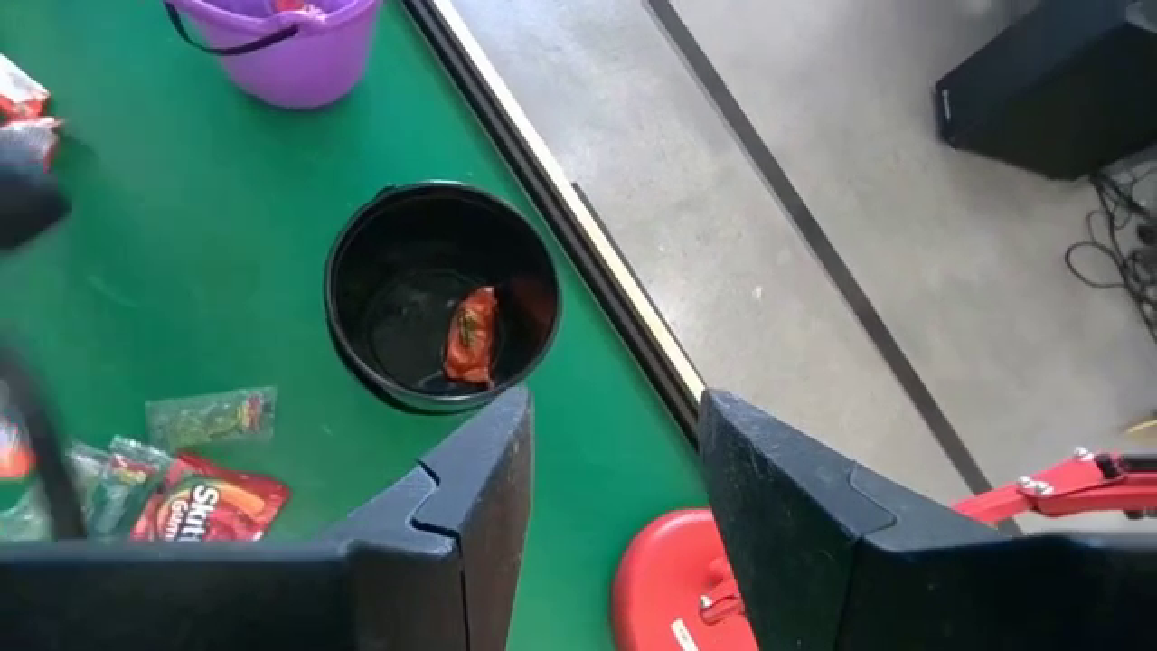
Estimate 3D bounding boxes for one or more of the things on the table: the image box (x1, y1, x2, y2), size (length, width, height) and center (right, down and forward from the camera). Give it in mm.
1. clear plastic wrapper: [87, 436, 172, 539]; [61, 37, 15]; [-296, 107, 382] mm

